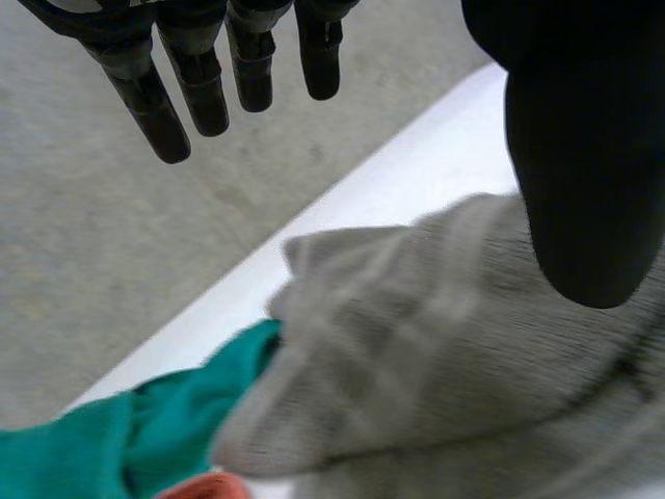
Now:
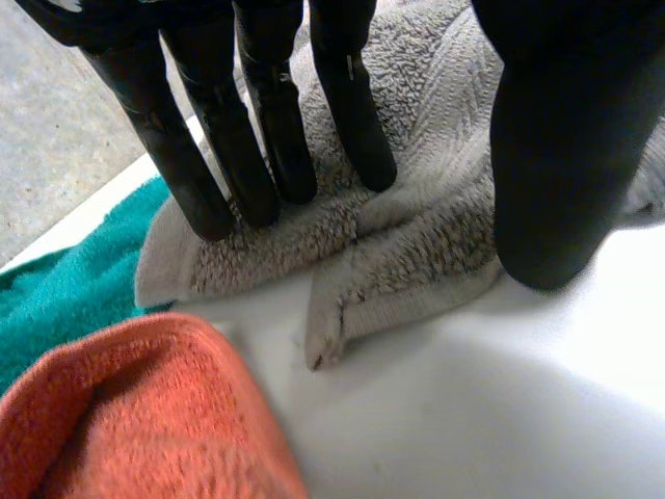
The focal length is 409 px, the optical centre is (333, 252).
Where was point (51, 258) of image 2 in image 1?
[171, 377]
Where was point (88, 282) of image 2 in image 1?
[188, 420]
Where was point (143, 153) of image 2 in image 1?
[244, 258]
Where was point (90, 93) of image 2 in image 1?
[210, 217]
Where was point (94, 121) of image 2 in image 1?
[211, 237]
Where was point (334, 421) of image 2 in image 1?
out of view
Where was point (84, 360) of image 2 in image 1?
[177, 496]
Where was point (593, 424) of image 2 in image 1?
out of view
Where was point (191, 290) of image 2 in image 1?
[237, 452]
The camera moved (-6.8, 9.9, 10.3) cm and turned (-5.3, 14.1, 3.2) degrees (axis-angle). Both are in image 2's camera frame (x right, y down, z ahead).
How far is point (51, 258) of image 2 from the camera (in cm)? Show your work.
Same point in image 1: (171, 377)
Lens distortion: small
Corrected for the turn = (171, 377) rotated by (5.3, -14.1, -3.2) degrees = (53, 364)
Parallax in y = 364 − 258 = 106 px
Pixels from centre = 364 − 252 = 112 px
Depth = (focal length × move down − pixels from centre × move ahead) ÷ parallax = (409 × 9.9 − 112 × 10.3) ÷ 106 = (4049.1 − 1153.6) ÷ 106 = 2895.5 ÷ 106 = 27.3 cm
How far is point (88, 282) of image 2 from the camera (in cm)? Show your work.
Same point in image 1: (188, 420)
Lens distortion: small
Corrected for the turn = (188, 420) rotated by (5.3, -14.1, -3.2) degrees = (79, 406)
Parallax in y = 406 − 282 = 124 px
Pixels from centre = 406 − 252 = 154 px
Depth = (focal length × move down − pixels from centre × move ahead) ÷ parallax = (409 × 9.9 − 154 × 10.3) ÷ 124 = (4049.1 − 1586.2) ÷ 124 = 2462.9 ÷ 124 = 19.9 cm
